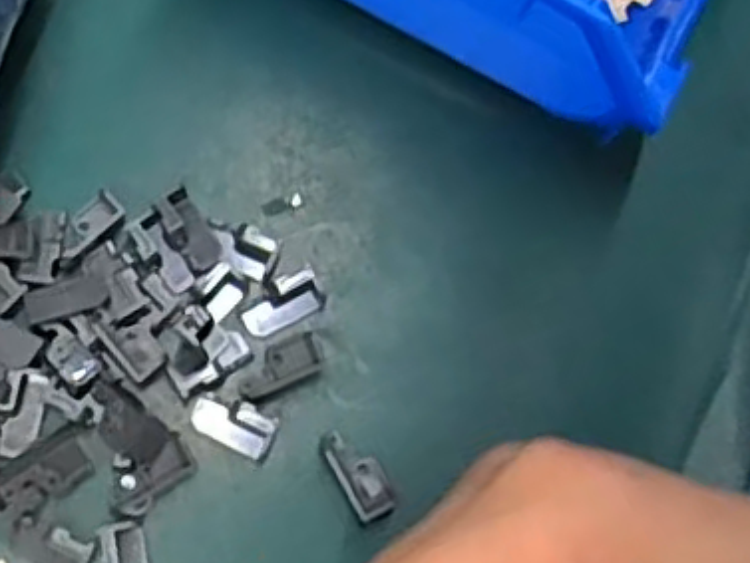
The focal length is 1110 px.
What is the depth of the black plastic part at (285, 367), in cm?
28.1
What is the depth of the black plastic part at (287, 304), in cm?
28.5
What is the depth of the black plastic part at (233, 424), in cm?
27.5
